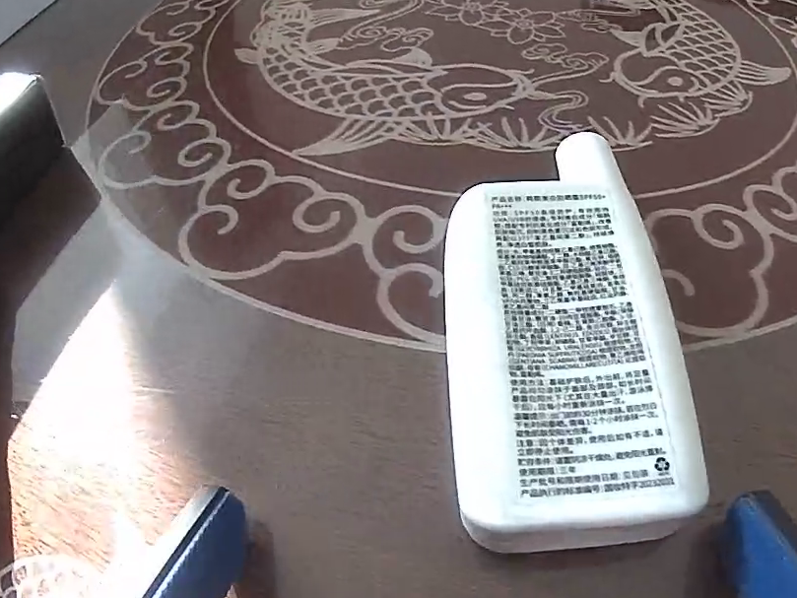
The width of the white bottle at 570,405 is 4.8 cm.
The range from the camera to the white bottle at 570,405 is 11.3 cm.
